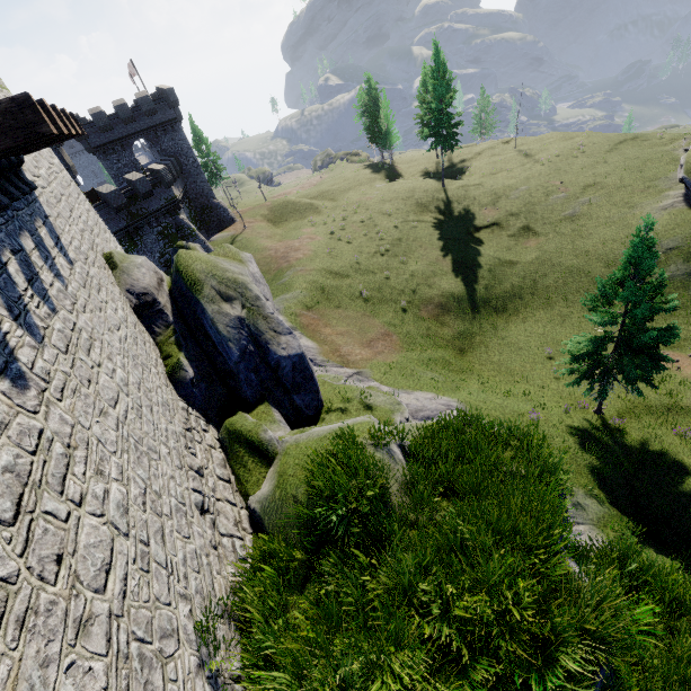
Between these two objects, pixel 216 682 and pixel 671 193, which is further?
pixel 671 193

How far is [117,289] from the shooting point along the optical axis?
11.8 meters

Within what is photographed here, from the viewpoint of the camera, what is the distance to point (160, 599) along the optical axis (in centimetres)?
477

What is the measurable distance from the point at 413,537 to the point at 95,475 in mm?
5029

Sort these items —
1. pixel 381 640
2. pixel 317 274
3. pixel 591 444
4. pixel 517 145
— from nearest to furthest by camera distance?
pixel 381 640 < pixel 591 444 < pixel 317 274 < pixel 517 145

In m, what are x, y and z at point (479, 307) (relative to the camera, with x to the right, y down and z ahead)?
(11.77, -3.37, 31.51)

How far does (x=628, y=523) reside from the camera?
46.1 feet

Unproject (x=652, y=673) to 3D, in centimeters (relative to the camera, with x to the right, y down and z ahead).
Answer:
(512, 547, 597)

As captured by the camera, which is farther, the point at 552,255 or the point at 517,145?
the point at 517,145

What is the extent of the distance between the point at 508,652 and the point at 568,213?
41.4m

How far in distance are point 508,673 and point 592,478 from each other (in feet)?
44.6

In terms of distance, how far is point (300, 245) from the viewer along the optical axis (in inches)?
1500

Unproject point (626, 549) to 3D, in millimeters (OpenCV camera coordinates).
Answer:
(6199, 4497, 7903)

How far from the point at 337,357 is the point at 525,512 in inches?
718

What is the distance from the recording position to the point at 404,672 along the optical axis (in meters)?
4.47

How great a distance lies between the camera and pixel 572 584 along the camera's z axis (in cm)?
515

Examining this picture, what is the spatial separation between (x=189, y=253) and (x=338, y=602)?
12.7 m

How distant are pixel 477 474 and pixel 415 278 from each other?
27800 millimetres

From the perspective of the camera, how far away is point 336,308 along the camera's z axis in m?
29.3

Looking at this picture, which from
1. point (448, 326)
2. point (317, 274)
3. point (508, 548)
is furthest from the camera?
point (317, 274)

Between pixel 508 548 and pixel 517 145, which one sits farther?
pixel 517 145

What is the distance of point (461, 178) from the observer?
5089 cm

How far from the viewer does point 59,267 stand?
26.1 feet
